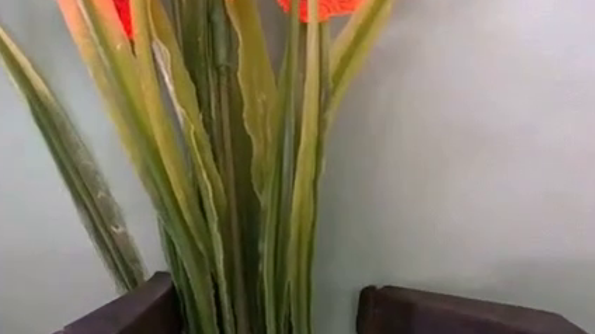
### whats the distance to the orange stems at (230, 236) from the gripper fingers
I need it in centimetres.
2.8

